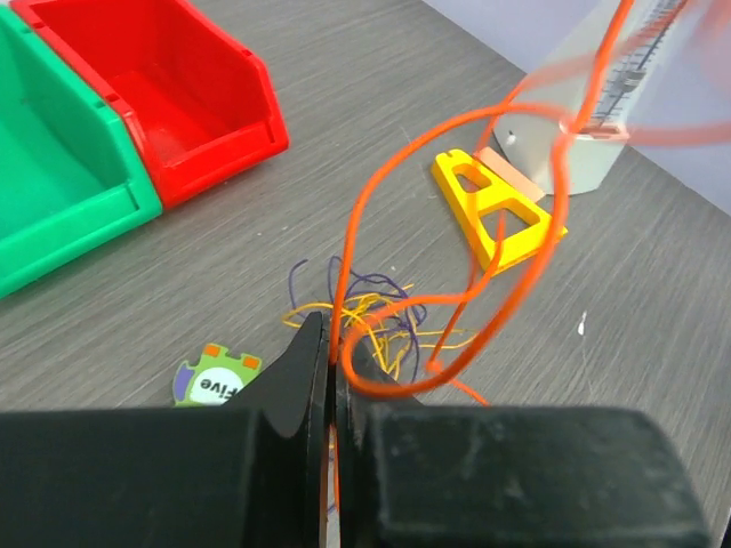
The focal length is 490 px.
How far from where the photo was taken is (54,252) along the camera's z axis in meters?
0.29

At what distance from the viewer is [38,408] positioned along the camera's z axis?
272mm

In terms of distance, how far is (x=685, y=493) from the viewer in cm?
3.3

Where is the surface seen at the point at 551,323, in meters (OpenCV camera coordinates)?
(0.151, 0.041, 0.408)

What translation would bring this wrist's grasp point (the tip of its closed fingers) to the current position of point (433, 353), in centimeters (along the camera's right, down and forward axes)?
(5.8, 3.9, 21.0)

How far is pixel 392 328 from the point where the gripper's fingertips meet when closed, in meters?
0.22

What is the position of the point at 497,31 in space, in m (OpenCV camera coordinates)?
(0.178, -0.329, 0.674)

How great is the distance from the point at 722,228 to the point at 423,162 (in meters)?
0.34

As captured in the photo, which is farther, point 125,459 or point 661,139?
point 661,139

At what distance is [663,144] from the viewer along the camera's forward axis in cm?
61.8

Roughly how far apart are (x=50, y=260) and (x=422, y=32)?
511 millimetres

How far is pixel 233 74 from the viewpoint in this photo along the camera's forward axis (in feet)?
1.28

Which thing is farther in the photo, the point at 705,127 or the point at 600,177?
the point at 705,127

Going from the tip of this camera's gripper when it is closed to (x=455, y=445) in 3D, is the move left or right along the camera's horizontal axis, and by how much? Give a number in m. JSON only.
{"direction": "right", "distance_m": 0.016}

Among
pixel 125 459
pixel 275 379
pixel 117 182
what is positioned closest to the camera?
pixel 125 459

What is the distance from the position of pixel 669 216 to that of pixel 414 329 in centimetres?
34.6

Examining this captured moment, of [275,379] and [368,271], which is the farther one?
[368,271]

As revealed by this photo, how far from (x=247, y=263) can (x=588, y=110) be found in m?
0.32

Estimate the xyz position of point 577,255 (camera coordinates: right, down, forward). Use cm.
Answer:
(19.5, -1.7, 46.2)

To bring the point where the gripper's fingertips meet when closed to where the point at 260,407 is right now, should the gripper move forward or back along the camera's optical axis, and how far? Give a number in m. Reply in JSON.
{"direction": "back", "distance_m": 0.068}

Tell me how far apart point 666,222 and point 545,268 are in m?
0.19

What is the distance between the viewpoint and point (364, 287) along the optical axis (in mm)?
379

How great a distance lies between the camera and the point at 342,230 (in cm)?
40.5

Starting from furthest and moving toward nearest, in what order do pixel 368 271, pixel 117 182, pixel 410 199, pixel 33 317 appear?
pixel 410 199 → pixel 368 271 → pixel 117 182 → pixel 33 317

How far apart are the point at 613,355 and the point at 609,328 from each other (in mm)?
26

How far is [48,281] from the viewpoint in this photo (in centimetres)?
31.4

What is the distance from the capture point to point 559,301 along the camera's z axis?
0.42 meters
